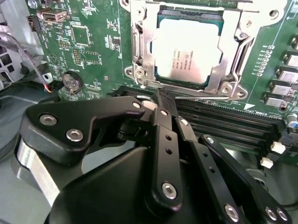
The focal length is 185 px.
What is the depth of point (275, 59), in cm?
11.9
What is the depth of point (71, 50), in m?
0.17
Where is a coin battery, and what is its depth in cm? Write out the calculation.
Location: (72, 82)
Edge pixels: (64, 73), (80, 89)
Apparent size = √((80 - 64)² + (89 - 73)²) = 23 px
Real size ≈ 2.2 cm
Distance = focal length × real size / apparent size = 185 × 2.2 / 23 = 17.7 cm
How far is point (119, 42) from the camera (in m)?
0.15
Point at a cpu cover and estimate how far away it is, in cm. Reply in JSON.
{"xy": [139, 50], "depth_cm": 14.3}
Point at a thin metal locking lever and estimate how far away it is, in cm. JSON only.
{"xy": [205, 97], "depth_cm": 15.0}
